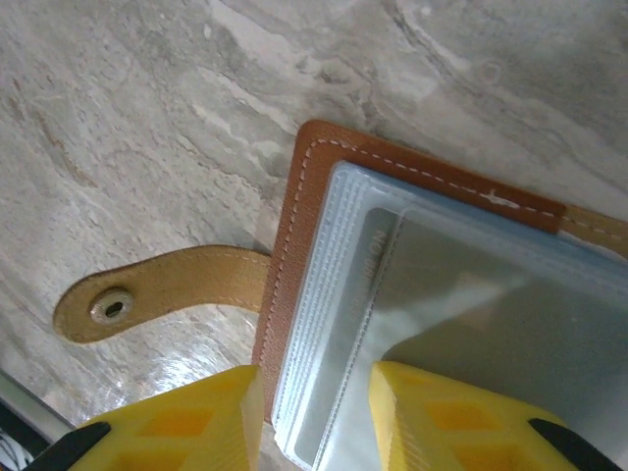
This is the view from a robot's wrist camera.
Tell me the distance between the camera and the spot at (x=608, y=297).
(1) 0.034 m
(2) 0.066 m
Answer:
(2) 0.066 m
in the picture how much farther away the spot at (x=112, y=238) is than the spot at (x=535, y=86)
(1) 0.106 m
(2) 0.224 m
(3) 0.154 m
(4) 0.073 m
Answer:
(4) 0.073 m
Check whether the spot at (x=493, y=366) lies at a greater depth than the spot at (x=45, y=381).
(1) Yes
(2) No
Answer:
(2) No
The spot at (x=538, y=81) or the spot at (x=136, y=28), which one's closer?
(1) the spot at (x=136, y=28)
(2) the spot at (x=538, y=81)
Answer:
(2) the spot at (x=538, y=81)
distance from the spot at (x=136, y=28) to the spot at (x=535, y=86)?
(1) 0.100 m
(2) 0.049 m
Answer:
(1) 0.100 m
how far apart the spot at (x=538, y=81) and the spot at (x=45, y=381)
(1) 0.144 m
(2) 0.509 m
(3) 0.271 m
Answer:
(3) 0.271 m
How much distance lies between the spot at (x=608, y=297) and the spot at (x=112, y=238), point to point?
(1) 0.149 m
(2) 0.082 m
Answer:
(1) 0.149 m
